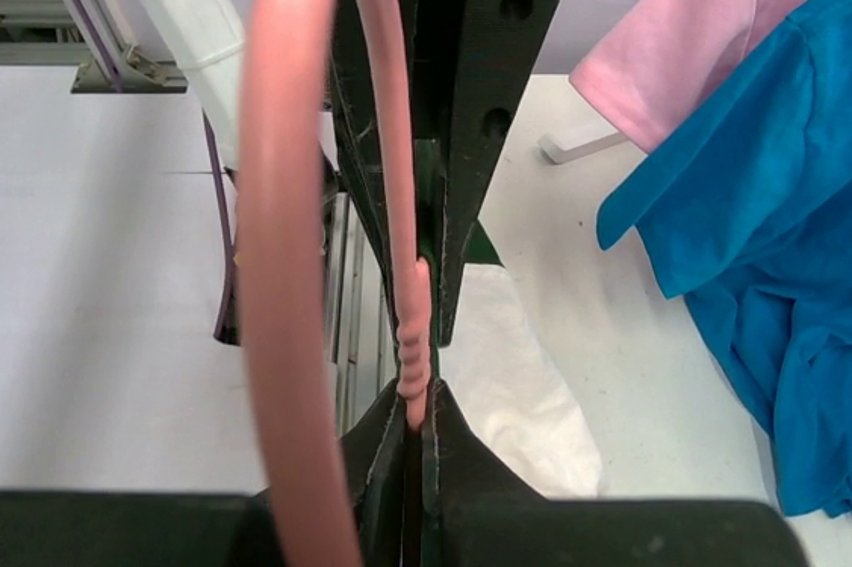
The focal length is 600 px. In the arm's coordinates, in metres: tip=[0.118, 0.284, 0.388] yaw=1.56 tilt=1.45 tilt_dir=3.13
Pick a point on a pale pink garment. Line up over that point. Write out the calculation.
Pale pink garment: at (715, 6)
Going straight down, the gripper lands at: (420, 390)
Error right in the picture ~ 0.172 m
Error up in the picture ~ 0.292 m
Picture right, in the arm's axes = (cos(yaw), sin(yaw)) = (cos(1.56), sin(1.56)) = (0.011, 1.000)
Picture up, in the arm's axes = (-sin(yaw), cos(yaw)) = (-1.000, 0.011)
Move = error right * picture right + error up * picture up = 0.172 * (0.011, 1.000) + 0.292 * (-1.000, 0.011) = (-0.290, 0.175) m
Goal = tip + move = (0.118, 0.284) + (-0.290, 0.175) = (-0.172, 0.459) m
Length of the move = sqrt((-0.290)**2 + 0.175**2) = 0.339 m
Lined up before moving (within 0.02 m)? 0.339 >= 0.02, so no
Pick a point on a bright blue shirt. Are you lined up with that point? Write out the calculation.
Bright blue shirt: at (780, 210)
Going straight down, the gripper lands at: (420, 390)
Error right in the picture ~ 0.261 m
Error up in the picture ~ 0.244 m
Picture right, in the arm's axes = (cos(yaw), sin(yaw)) = (cos(1.56), sin(1.56)) = (0.011, 1.000)
Picture up, in the arm's axes = (-sin(yaw), cos(yaw)) = (-1.000, 0.011)
Move = error right * picture right + error up * picture up = 0.261 * (0.011, 1.000) + 0.244 * (-1.000, 0.011) = (-0.241, 0.264) m
Goal = tip + move = (0.118, 0.284) + (-0.241, 0.264) = (-0.123, 0.548) m
Length of the move = sqrt((-0.241)**2 + 0.264**2) = 0.357 m
Lined up (within 0.02 m)? 0.357 >= 0.02, so no
